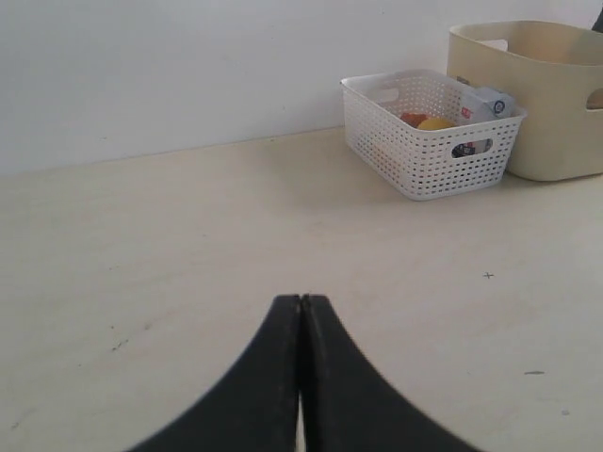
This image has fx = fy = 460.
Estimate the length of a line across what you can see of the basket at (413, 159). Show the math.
Actual span ≈ 22.2 cm
Opposite edges: (344, 101), (503, 169)
Span in pixels = √((503 - 344)² + (169 - 101)²) = 173 px
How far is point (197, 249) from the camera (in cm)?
47.0
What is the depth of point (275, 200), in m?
0.551
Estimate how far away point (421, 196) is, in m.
0.540
